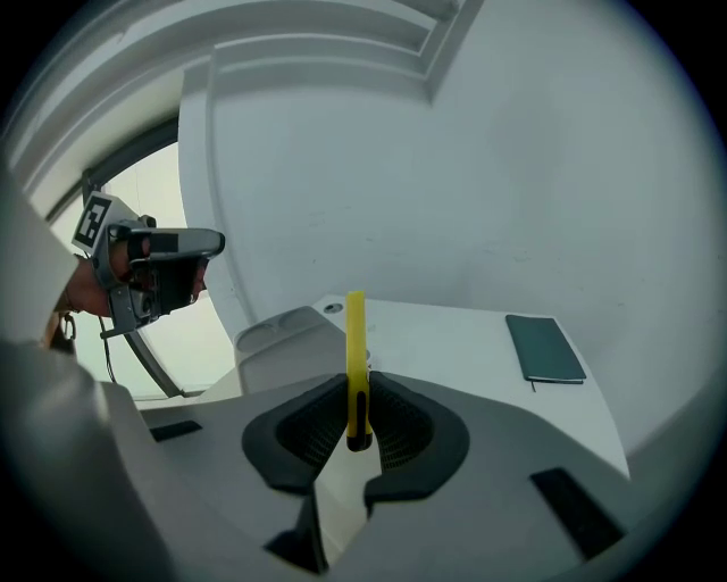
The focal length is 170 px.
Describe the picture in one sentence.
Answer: A fisheye wrist-camera view of a white table against a pale wall, with a dark green notebook on the right, a grey tray, and a second hand-held gripper on the left.
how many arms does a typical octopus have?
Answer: eight
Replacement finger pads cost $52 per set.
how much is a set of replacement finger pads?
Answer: $52
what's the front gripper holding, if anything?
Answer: a slim yellow object with a dark end
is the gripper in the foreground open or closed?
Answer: It's closed around an object.
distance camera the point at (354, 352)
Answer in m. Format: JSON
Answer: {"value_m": 0.112}
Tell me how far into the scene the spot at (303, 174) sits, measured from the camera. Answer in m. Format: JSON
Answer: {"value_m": 0.517}
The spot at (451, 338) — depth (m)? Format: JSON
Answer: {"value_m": 0.382}
